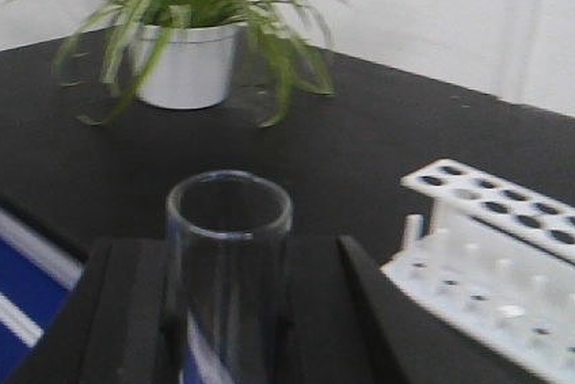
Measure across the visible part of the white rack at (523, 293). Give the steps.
Physical span ≈ 13.7 cm
Opposite edges: (492, 347), (573, 208)
Span in the image = √((573 - 492)² + (347 - 208)²) = 161 px
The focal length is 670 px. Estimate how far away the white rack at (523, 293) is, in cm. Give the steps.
Depth = focal length × physical span / span in the image = 670 × 13.7 / 161 = 57.0 cm
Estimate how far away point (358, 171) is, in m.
0.828
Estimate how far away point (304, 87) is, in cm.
109.2
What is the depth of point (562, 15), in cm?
99.8
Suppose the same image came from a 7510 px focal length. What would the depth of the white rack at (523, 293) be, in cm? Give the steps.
Depth = focal length × physical span / span in the image = 7510 × 13.7 / 161 = 639.0 cm
